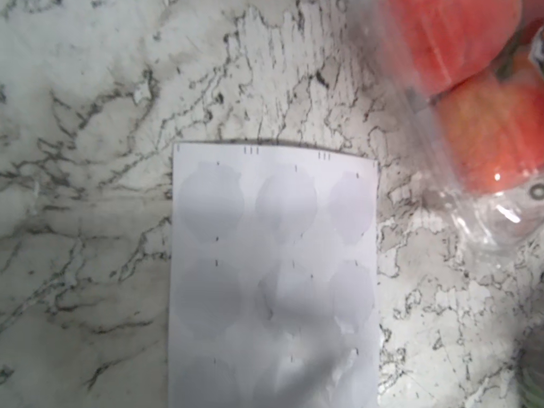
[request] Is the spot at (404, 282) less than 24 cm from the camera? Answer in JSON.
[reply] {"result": true}
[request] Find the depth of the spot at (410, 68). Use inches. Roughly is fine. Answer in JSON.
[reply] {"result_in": 4}
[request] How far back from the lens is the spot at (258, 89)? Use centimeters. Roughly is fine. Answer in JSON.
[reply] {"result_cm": 12}
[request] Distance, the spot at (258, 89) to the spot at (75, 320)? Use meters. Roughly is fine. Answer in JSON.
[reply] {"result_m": 0.09}
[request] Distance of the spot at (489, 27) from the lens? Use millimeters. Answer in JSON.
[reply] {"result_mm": 99}
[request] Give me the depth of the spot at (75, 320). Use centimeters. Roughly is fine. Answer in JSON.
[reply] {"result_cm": 10}
